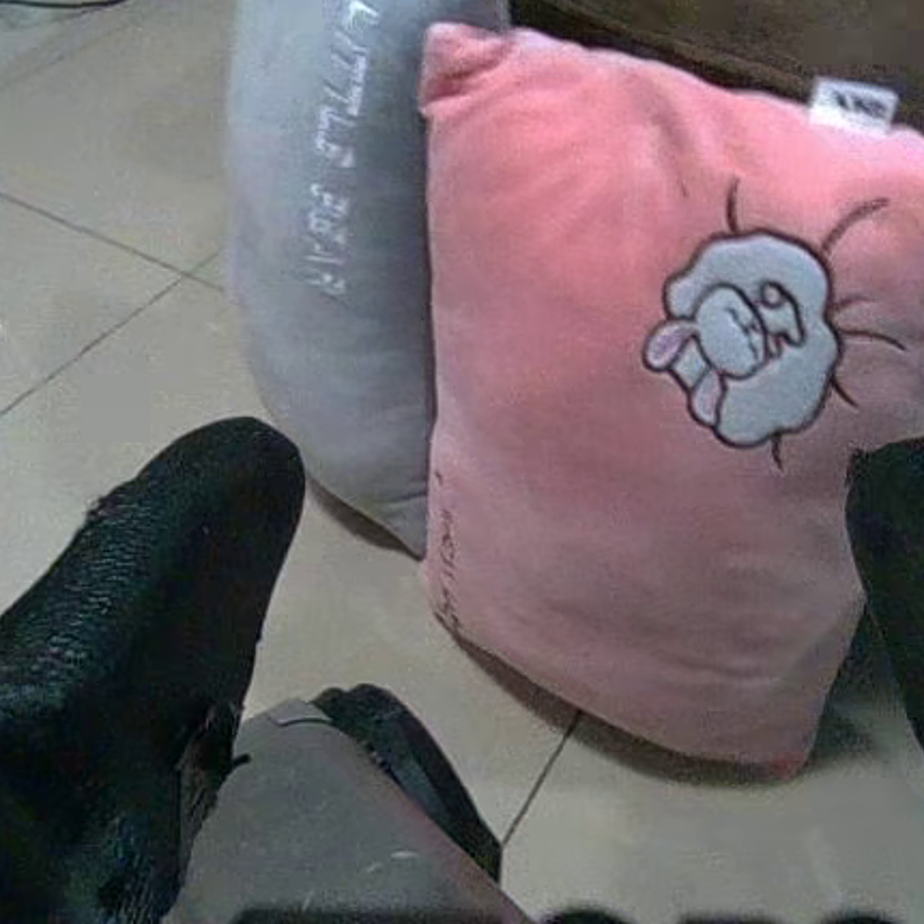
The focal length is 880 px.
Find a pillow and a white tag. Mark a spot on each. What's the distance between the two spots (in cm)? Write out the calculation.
Pillow: at (701, 291), depth ≈ 33.4 cm
White tag: at (845, 106), depth ≈ 32.3 cm
Difference in the image plane ≈ 8.5 cm
Depth difference = 33.4 - 32.3 = 1.1 cm
Straight-line distance = √(difference in the image plane² + depth difference²) = √(8.5² + 1.1²) = 8.6 cm
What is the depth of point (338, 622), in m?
0.61
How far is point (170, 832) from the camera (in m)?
0.07
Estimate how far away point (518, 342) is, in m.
0.39
